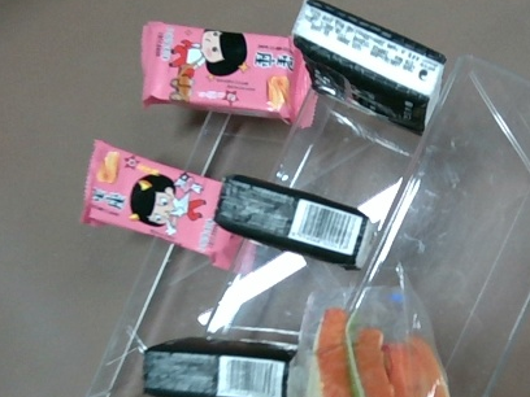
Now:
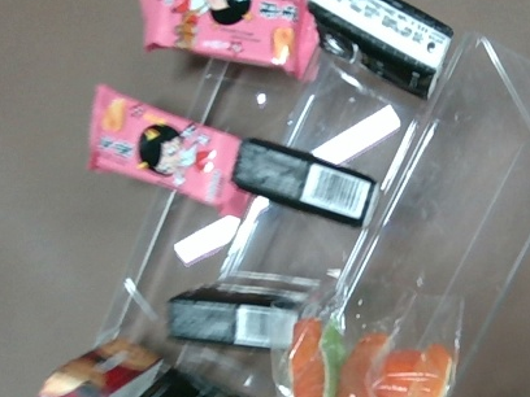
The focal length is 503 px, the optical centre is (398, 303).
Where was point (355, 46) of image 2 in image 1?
[344, 79]
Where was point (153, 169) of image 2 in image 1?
[146, 219]
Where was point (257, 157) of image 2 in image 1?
[242, 194]
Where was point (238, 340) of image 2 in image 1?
[220, 392]
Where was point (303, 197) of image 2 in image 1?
[290, 234]
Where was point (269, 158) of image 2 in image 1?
[254, 195]
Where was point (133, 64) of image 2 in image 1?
[135, 123]
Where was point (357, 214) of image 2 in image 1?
[349, 251]
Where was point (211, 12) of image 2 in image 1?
[206, 64]
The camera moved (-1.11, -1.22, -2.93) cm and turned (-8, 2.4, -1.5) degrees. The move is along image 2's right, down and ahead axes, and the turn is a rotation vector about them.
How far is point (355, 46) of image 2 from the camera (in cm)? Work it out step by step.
Match in image 1: (344, 79)
Lens distortion: small
Corrected for the turn = (344, 79) rotated by (8, -2.4, 1.5) degrees = (325, -15)
Shift in y = -15 - 46 = -61 px
Pixels from centre = -15 - 303 = -318 px
Depth = (focal length * move down - pixels from centre * move ahead) / shift = (503 * (-1.22) - (-318) * (-2.93)) / (-61) = (-613.66 - 931.74) / (-61) = -1545.4 / (-61) = 25.3 cm
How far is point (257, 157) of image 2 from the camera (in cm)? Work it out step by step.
Match in image 1: (242, 194)
Lens distortion: small
Corrected for the turn = (242, 194) rotated by (8, -2.4, 1.5) degrees = (215, 111)
Shift in y = 111 - 157 = -46 px
Pixels from centre = 111 - 303 = -192 px
Depth = (focal length * move down - pixels from centre * move ahead) / shift = (503 * (-1.22) - (-192) * (-2.93)) / (-46) = (-613.66 - 562.56) / (-46) = -1176.22 / (-46) = 25.6 cm
